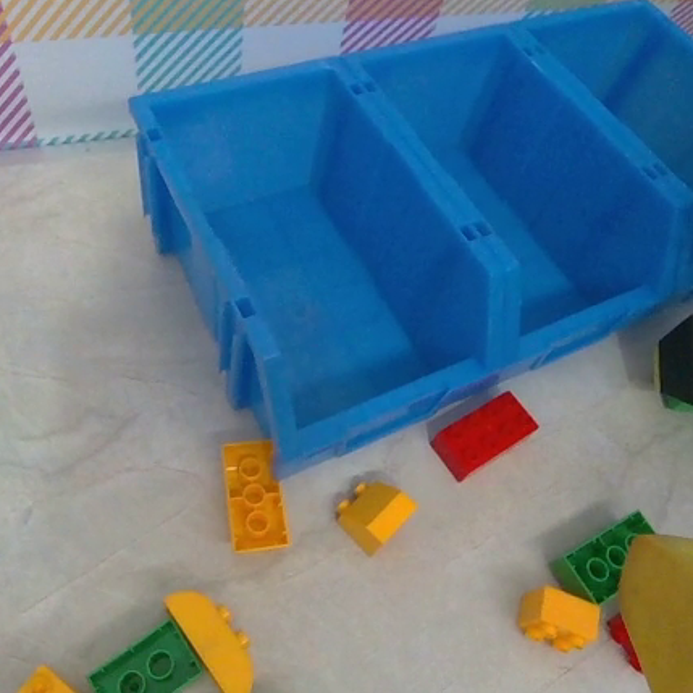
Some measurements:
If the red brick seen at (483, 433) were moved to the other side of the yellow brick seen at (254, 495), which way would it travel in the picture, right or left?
Left
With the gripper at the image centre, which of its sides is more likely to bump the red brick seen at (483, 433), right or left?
Right
